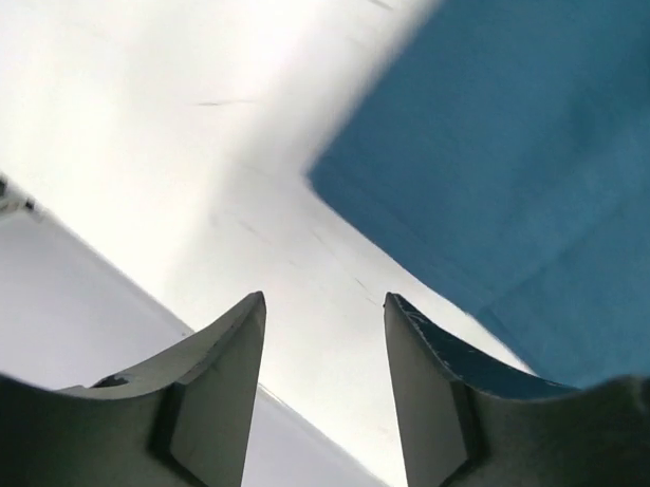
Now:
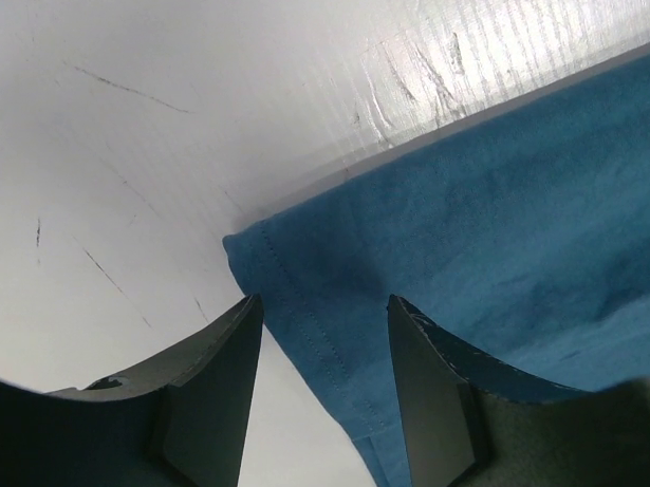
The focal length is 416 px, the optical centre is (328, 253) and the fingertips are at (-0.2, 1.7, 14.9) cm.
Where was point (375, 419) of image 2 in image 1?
[479, 288]
